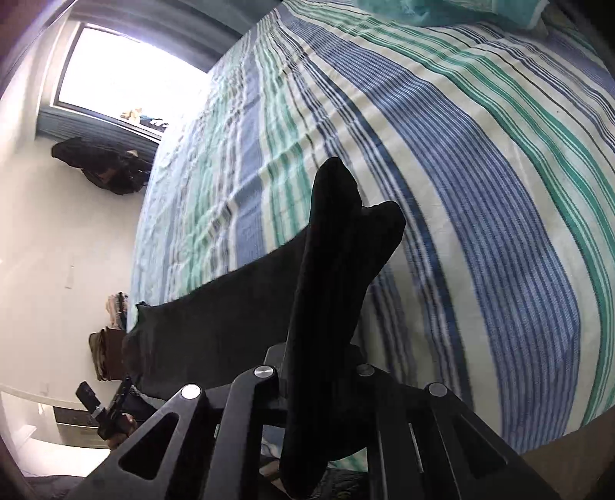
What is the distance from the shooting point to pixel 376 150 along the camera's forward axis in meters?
0.159

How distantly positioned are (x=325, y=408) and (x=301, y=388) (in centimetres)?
1.1

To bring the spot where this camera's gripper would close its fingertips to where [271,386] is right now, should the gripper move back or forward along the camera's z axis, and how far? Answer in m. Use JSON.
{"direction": "back", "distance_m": 0.052}

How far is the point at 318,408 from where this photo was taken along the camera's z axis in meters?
0.071

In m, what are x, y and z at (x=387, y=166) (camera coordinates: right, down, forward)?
(0.053, -0.069, 0.150)

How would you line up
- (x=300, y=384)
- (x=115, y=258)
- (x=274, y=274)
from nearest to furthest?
(x=300, y=384) → (x=274, y=274) → (x=115, y=258)

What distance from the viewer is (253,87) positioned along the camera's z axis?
1.398 ft

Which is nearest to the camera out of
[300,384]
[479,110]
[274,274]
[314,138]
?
[300,384]

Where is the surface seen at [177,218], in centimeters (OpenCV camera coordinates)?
(-31.5, -10.8, 48.5)

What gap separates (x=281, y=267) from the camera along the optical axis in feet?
0.611

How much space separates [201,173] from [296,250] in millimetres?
403

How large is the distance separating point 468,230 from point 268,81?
0.489 m

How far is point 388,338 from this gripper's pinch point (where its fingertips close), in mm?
44

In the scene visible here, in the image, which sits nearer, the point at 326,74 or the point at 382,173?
the point at 382,173

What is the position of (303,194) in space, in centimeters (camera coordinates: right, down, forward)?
(-0.7, -6.1, 20.2)

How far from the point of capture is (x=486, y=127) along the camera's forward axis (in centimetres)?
10.1

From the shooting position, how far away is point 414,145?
0.138 m

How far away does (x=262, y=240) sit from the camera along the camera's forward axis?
228 mm

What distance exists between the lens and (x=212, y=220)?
33.3cm

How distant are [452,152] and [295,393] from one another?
0.507 ft

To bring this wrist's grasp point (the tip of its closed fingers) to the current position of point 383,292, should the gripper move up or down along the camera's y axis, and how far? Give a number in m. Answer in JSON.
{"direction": "up", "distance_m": 0.020}

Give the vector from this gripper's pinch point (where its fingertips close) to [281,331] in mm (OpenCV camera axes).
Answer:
(-24, 14, 44)

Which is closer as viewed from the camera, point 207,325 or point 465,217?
point 465,217

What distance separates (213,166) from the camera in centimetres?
41.5

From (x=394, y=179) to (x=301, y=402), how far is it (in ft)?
0.457

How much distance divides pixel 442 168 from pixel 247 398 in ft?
0.507

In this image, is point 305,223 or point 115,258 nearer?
point 305,223
